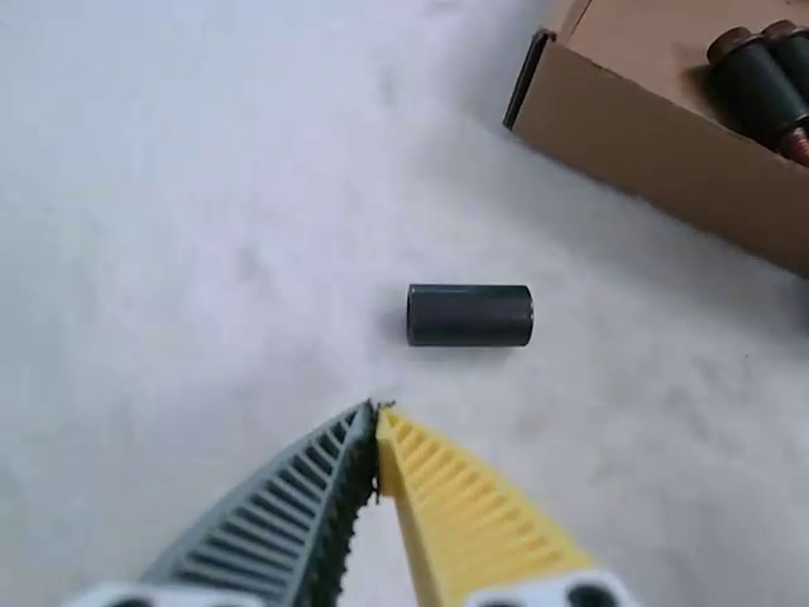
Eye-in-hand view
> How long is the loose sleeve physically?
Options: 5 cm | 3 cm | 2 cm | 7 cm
3 cm
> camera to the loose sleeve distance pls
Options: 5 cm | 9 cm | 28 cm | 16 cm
16 cm
